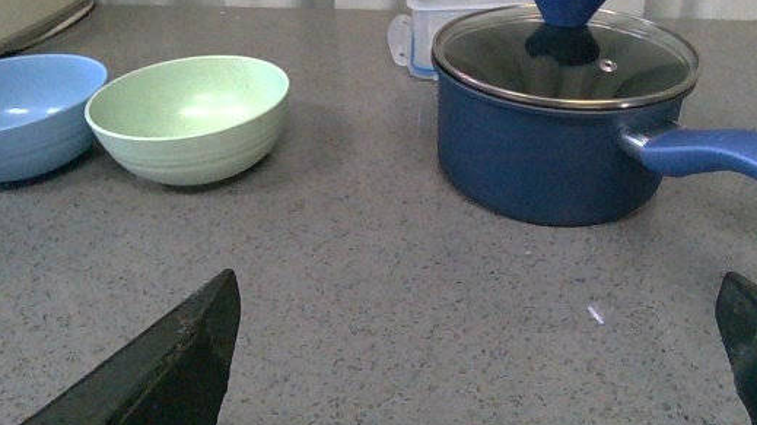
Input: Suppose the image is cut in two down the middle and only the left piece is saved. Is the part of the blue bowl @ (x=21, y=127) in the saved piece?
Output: Yes
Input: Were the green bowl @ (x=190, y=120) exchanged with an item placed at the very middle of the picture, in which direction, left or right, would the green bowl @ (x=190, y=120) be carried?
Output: Right
